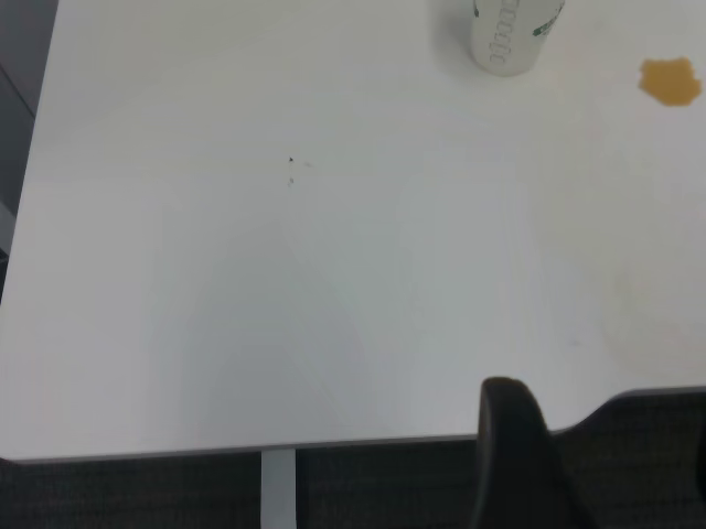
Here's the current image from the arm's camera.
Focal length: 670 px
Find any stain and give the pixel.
(670, 81)
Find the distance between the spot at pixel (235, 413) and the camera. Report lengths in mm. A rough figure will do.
469
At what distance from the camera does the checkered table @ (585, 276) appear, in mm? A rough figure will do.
not visible
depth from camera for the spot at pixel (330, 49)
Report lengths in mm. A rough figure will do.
614
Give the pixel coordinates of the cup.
(510, 36)
